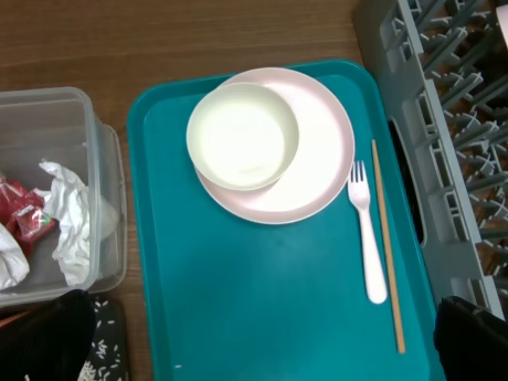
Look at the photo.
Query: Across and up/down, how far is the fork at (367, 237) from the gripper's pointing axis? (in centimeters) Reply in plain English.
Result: In the gripper frame, pointing the fingers straight at the fork at (367, 237) calls for a shift of 11.3 cm to the right and 16.0 cm down.
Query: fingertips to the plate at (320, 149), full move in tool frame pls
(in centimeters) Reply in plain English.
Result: The fingertips will meet the plate at (320, 149) after a gripper-frame move of 6.4 cm to the right, 7.9 cm down and 32.9 cm forward.
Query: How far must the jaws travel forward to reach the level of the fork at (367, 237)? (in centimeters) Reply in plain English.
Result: In the pointing direction, the distance still to close between the jaws and the fork at (367, 237) is 26.5 cm.
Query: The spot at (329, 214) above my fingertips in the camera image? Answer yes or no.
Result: Yes.
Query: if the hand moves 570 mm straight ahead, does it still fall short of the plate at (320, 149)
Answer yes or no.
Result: No.
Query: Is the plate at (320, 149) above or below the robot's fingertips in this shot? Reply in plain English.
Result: In the shot, the plate at (320, 149) is above the robot's fingertips.
